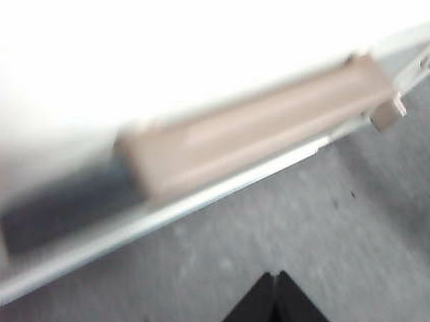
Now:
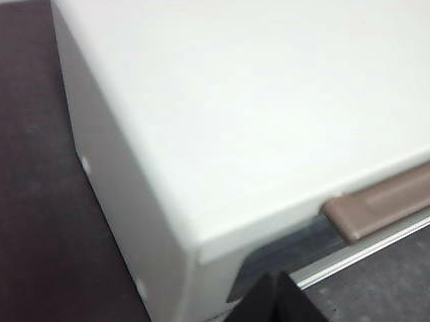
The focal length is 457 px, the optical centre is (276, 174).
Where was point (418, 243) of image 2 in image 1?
[300, 173]
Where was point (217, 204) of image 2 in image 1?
out of view
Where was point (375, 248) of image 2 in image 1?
[249, 180]
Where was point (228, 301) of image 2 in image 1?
[11, 255]
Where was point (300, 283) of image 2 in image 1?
[141, 224]
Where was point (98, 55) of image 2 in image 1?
out of view
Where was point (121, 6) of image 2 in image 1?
out of view
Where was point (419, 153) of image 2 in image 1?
[277, 69]
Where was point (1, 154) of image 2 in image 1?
out of view
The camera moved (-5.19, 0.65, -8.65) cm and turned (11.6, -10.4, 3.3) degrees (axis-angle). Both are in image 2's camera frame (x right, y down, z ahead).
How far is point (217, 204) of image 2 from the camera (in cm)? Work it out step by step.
Same point in image 1: out of view, so can't triangulate
Estimated depth ≈ 21.6 cm
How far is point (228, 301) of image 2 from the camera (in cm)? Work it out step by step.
Same point in image 1: (11, 255)
Lens distortion: small
Corrected for the turn = (11, 255) rotated by (-11.6, 10.4, -3.3) degrees = (108, 357)
Shift in x = 108 - 228 = -120 px
Pixels from centre = 108 - 276 = -168 px
Depth = (focal length × move right - pixels from centre × move ahead) / shift = (457 × (-5.19) - (-168) × (-8.65)) / (-120) = (-2371.83 - 1453.2) / (-120) = -3825.03 / (-120) = 31.9 cm
